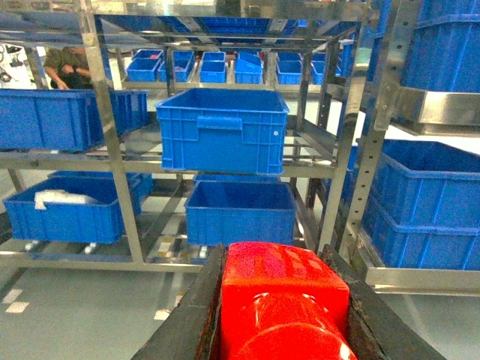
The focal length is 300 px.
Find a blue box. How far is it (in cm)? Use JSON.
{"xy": [226, 130], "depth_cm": 72.3}
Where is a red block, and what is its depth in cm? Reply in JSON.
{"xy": [286, 300], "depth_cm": 7.0}
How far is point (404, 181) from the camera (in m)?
0.856
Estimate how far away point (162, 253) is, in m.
1.338
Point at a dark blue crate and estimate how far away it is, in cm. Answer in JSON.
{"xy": [73, 223], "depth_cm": 115.4}
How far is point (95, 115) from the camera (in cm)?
97.8
